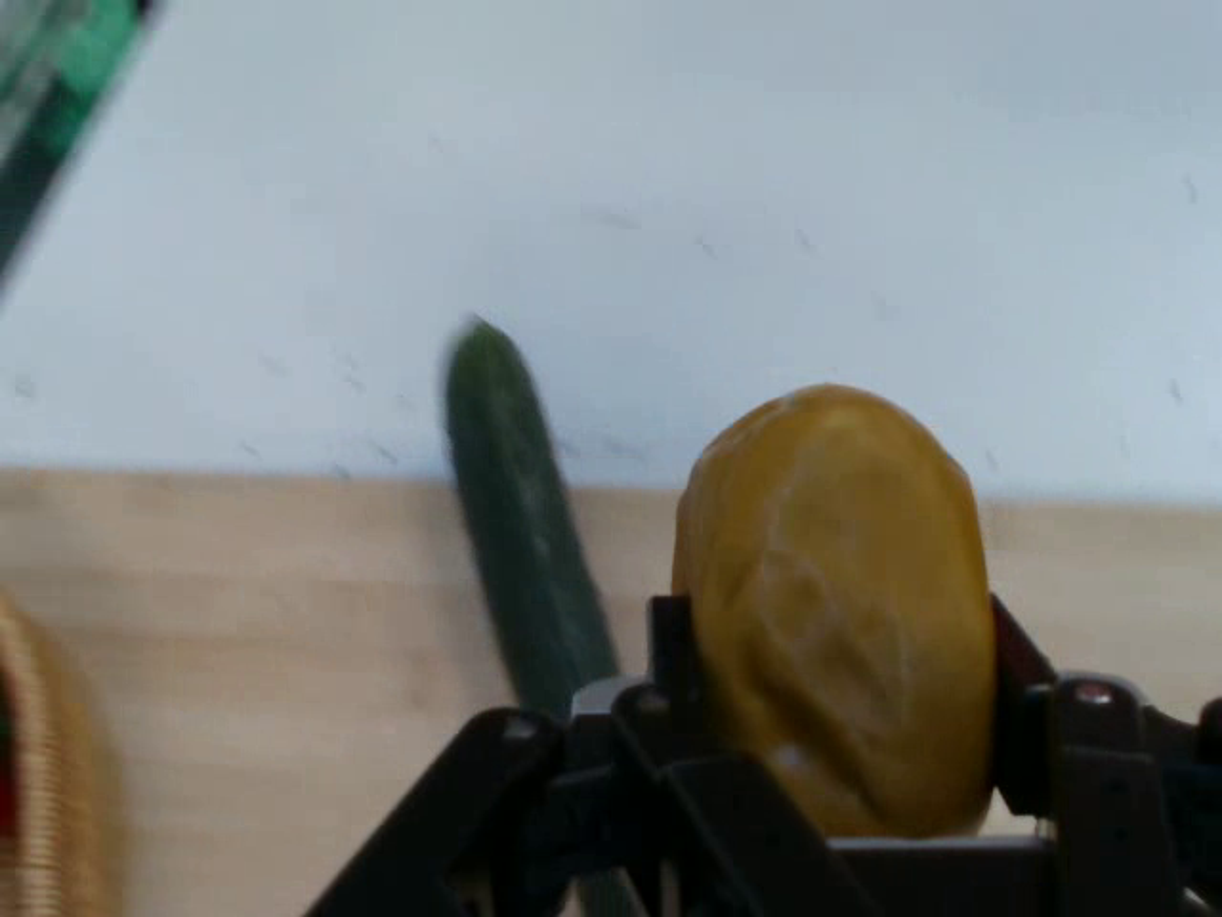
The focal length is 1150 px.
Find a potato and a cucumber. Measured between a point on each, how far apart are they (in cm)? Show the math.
Potato: pixel (841, 602), depth ≈ 15.1 cm
Cucumber: pixel (520, 524), depth ≈ 41.3 cm
Difference across the image ≈ 6.3 cm
Depth difference = 41.3 − 15.1 = 26.2 cm
Straight-line distance = √(difference across the image² + depth difference²) = √(6.3² + 26.2²) = 26.9 cm
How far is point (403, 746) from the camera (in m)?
0.423
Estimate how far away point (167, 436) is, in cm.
50.6
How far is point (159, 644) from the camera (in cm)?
45.0
